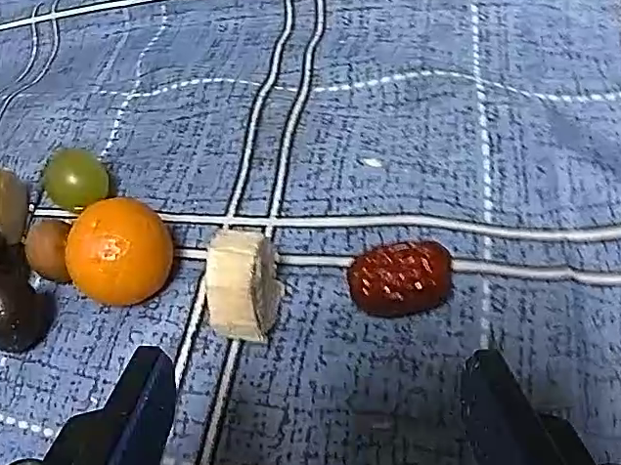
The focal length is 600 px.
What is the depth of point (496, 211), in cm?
18.8
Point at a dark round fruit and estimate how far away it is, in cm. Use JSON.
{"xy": [11, 315], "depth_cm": 17.5}
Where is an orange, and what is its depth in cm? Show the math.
Location: (119, 244)
Edges: (118, 196), (118, 305)
Size in the image = 305 − 196 = 109 px
Physical size ≈ 3.4 cm
Distance = focal length × physical size / size in the image = 600 × 3.4 / 109 = 18.7 cm
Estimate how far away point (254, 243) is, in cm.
16.4
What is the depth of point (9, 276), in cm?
18.0
